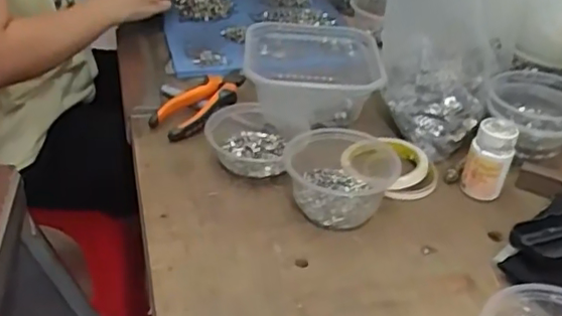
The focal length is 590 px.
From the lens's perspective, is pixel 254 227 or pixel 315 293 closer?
pixel 315 293

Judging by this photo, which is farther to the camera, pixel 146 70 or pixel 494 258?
pixel 146 70

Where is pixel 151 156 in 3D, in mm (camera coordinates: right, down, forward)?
(-150, -2, 685)

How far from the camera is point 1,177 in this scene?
67.7 cm

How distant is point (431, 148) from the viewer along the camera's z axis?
704mm

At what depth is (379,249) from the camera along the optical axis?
576mm

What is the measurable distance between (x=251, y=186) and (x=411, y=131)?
0.676 ft

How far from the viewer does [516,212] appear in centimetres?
64.1

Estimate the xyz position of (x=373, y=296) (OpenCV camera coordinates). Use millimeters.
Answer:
(82, 124, 530)

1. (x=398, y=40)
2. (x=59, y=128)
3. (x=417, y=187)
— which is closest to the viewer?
(x=417, y=187)

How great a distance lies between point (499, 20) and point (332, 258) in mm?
373

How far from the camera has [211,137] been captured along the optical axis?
65.8 centimetres

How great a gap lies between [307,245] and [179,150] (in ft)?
0.67

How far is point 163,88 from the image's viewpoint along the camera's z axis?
2.545 ft

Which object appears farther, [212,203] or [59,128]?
[59,128]

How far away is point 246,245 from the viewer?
22.56 inches

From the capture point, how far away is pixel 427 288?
0.54 metres

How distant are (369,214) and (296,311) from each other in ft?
0.47

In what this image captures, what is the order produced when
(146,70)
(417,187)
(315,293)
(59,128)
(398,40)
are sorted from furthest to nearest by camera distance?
(59,128), (146,70), (398,40), (417,187), (315,293)

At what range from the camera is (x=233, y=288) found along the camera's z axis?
20.52 inches

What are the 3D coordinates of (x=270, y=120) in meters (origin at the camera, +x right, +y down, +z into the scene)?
(-0.013, -0.047, 0.741)

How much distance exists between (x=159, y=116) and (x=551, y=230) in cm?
45.2

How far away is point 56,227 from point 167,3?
0.43m
